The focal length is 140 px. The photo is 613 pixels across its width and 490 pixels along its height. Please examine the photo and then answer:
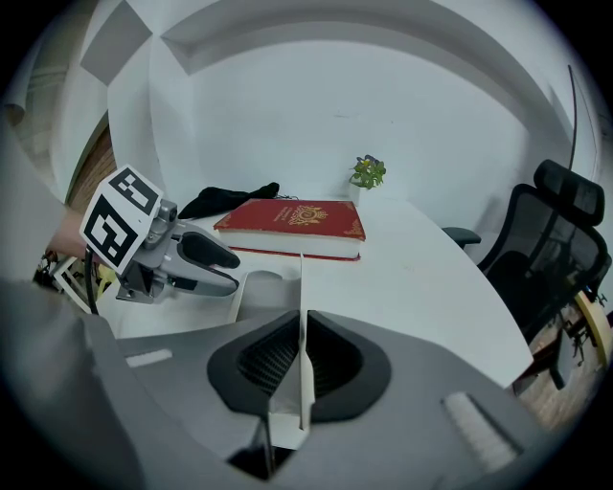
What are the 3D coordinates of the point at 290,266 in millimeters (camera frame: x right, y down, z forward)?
(-26, 38, 232)

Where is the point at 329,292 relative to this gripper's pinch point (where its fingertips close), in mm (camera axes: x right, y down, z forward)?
(38, 14, 83)

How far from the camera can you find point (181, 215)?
1.168ft

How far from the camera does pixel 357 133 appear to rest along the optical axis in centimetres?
39.0

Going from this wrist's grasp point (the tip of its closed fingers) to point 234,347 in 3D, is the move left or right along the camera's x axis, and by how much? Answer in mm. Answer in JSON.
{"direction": "left", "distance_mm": 28}

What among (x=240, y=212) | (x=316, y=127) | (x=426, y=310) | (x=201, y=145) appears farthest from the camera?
(x=201, y=145)

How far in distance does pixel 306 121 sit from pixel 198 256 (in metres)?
0.48

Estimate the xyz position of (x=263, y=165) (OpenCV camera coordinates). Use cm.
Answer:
(-15.4, -28.1, 47.5)

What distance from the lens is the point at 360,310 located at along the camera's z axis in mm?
164

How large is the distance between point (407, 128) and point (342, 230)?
474 mm

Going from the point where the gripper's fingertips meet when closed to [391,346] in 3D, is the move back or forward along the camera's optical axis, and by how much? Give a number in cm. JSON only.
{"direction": "back", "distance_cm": 5.0}

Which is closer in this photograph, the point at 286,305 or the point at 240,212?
the point at 286,305

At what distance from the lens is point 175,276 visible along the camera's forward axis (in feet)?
0.39

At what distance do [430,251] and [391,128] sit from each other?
410mm

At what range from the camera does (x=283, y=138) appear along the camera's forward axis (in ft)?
1.38

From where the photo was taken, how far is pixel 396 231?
0.31 meters

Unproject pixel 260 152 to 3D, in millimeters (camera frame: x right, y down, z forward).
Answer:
(-164, -319, 450)

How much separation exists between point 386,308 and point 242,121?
0.64 meters

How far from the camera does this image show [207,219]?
0.38m

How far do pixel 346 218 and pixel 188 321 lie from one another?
296 millimetres

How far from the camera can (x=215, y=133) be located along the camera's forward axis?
1.336 feet

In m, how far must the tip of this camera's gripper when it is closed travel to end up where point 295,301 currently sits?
0.08

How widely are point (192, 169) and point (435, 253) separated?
80.6cm

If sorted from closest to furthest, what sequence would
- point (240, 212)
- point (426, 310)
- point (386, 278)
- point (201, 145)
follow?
1. point (426, 310)
2. point (386, 278)
3. point (240, 212)
4. point (201, 145)

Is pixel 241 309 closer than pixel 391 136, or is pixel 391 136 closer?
pixel 241 309

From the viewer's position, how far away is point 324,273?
21.9 centimetres

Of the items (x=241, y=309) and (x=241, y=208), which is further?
(x=241, y=208)
